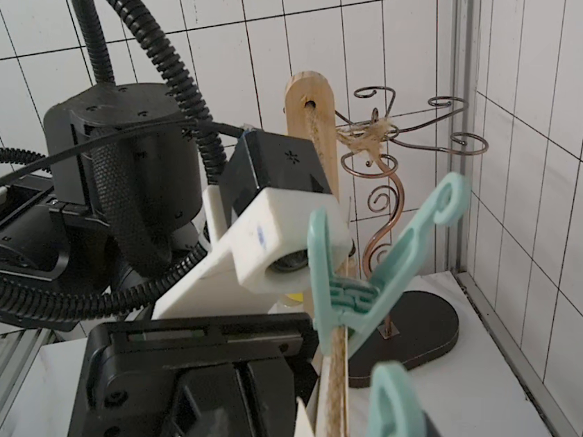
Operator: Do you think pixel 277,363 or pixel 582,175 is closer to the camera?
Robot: Pixel 277,363
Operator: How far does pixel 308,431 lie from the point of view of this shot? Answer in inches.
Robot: 7.3 in
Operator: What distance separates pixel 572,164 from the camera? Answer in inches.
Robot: 19.2 in
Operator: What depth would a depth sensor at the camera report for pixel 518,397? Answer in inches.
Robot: 23.7 in
